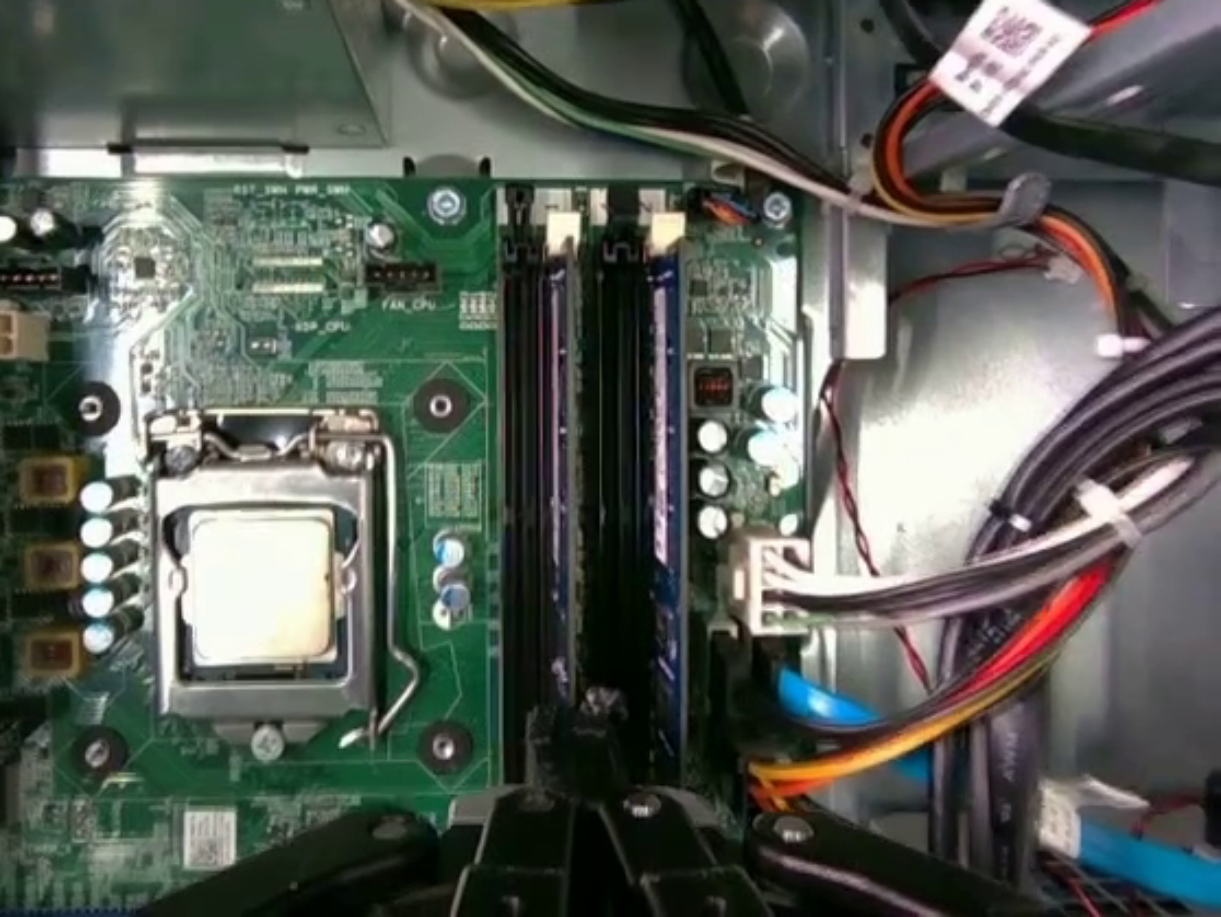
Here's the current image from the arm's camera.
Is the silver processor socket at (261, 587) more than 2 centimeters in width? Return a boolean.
True
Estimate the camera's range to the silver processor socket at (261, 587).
Roughly 18.3 centimeters.
